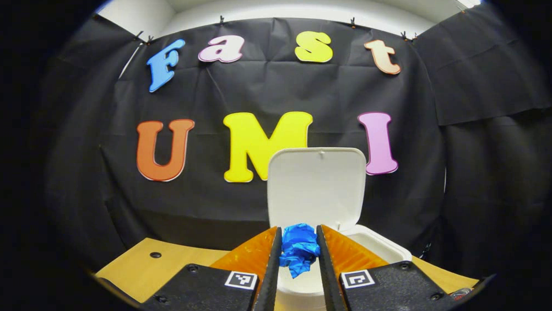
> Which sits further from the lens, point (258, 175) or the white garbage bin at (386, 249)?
point (258, 175)
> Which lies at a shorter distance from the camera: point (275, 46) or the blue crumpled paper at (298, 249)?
the blue crumpled paper at (298, 249)
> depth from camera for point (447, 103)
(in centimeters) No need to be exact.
55cm
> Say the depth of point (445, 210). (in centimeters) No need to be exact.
49cm
